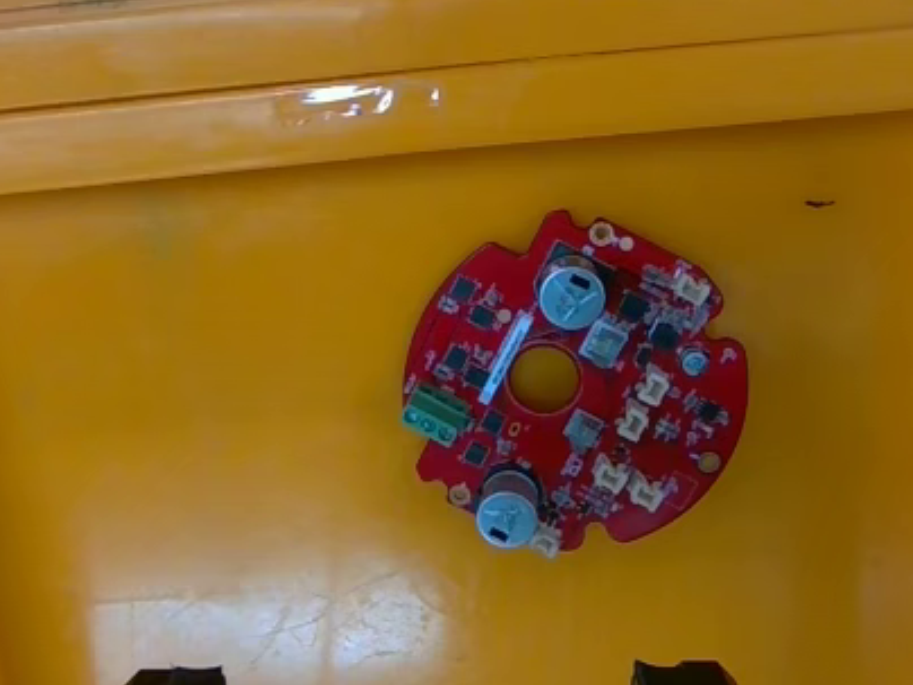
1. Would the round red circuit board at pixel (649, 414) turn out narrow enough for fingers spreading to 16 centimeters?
Yes.
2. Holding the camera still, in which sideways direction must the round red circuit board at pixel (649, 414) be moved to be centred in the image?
Left.
